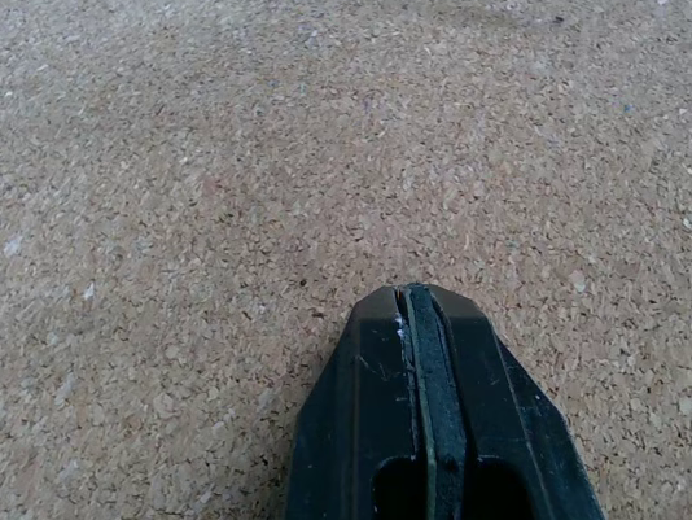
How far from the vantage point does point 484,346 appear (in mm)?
73

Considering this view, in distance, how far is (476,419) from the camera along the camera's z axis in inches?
2.41

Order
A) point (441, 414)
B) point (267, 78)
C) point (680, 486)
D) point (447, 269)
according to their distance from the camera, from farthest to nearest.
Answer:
point (267, 78)
point (447, 269)
point (680, 486)
point (441, 414)

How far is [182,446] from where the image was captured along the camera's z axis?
0.095m

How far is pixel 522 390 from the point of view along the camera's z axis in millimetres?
69

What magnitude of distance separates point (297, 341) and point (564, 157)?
77 millimetres

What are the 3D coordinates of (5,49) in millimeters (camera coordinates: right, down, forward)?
(-101, -63, 153)

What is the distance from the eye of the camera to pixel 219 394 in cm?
9.9

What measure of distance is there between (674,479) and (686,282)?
0.041 m

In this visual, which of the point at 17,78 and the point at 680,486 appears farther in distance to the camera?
the point at 17,78

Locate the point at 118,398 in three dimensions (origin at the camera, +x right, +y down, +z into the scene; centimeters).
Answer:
(-4.4, 2.7, 10.0)

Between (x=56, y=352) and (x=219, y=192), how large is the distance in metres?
0.049

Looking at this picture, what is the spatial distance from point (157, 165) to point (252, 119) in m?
0.026

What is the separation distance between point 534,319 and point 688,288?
3.4cm

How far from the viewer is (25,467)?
0.095 metres

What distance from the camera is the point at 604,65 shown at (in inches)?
5.36

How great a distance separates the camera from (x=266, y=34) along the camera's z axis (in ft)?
0.491

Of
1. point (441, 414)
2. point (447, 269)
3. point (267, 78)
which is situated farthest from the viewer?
point (267, 78)

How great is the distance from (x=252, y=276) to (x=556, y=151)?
0.079 metres

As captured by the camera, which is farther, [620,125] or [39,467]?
[620,125]

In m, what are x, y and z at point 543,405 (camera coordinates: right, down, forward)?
(0.026, 0.019, 0.067)

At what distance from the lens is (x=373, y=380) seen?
66 mm
